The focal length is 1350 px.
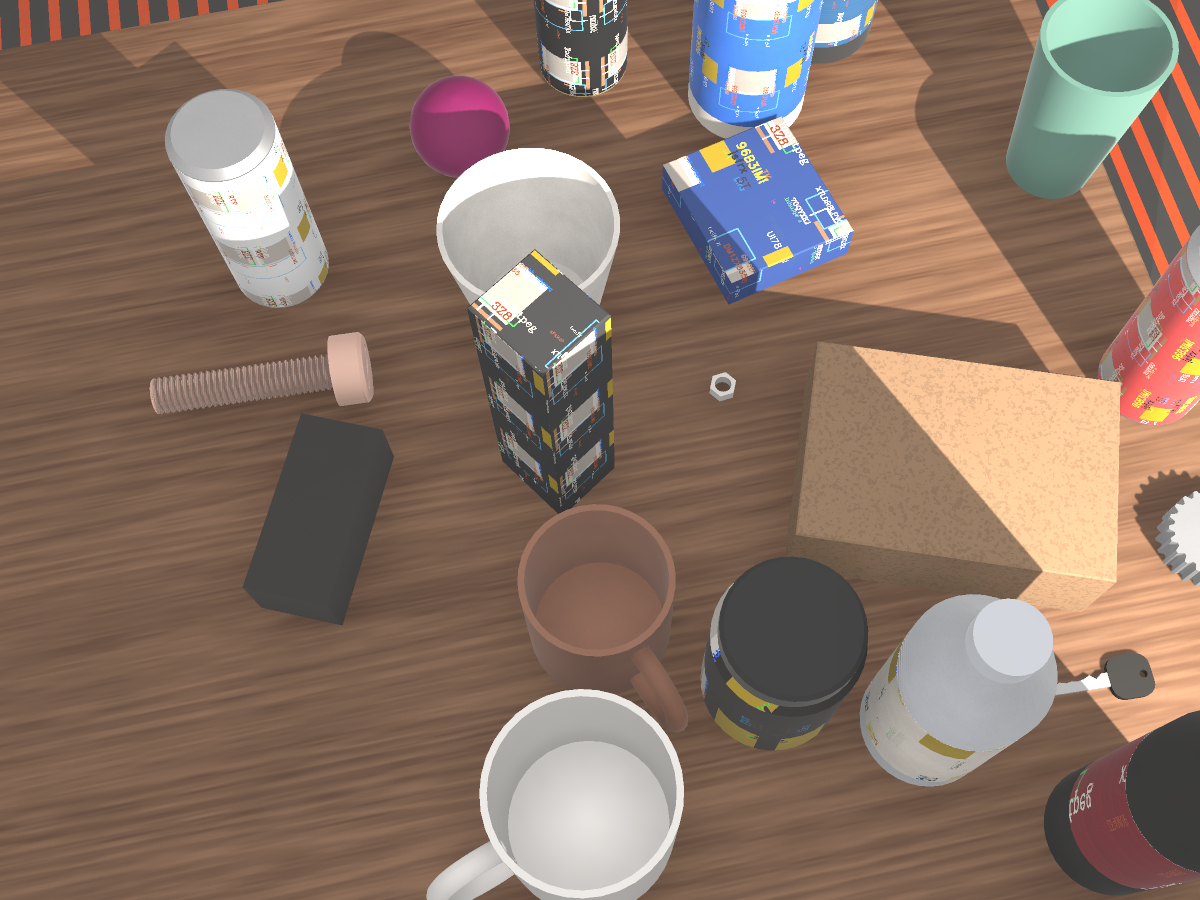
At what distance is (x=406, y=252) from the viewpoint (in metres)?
0.772

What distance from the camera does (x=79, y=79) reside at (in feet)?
2.697

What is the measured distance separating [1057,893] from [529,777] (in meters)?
0.255

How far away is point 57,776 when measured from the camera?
66.3 centimetres

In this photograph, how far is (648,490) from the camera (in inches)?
28.12

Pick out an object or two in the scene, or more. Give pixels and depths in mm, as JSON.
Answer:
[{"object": "mug", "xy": [602, 604], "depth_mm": 687}, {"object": "bottle", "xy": [960, 689], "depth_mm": 534}]

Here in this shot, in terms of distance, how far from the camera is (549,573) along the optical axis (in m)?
0.674

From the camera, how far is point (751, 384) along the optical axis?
736mm

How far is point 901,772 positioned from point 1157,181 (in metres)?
1.278

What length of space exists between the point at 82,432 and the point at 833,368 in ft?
1.323

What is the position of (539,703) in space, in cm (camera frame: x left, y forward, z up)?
(2.5, 56.3, -10.6)

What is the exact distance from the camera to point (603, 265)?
0.665m

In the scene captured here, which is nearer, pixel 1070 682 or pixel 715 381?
pixel 1070 682

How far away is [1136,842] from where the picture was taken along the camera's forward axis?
1.778 ft

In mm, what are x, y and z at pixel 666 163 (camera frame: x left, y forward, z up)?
(-37, 761, 161)

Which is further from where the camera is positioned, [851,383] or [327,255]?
[327,255]

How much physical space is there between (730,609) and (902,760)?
122 millimetres

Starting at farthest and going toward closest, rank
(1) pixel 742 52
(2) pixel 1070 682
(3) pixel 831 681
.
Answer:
(1) pixel 742 52, (2) pixel 1070 682, (3) pixel 831 681
